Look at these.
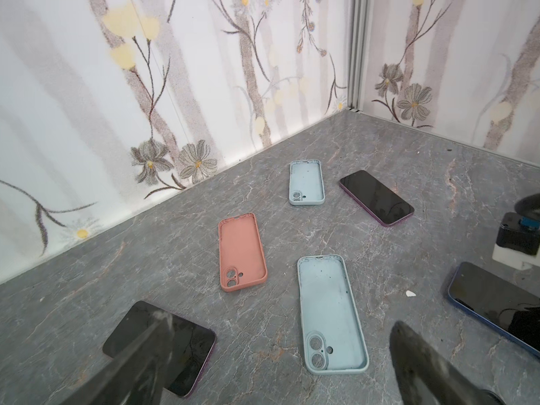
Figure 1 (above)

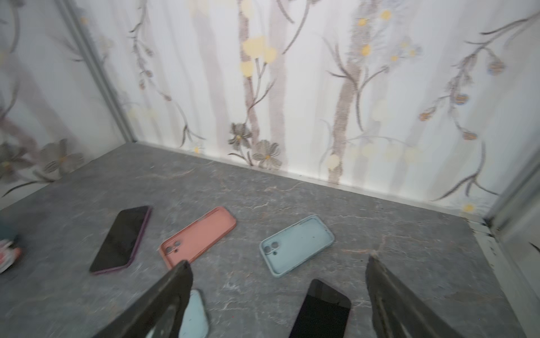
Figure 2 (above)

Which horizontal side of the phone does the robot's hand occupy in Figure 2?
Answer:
Right.
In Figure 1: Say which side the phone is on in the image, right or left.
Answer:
Right.
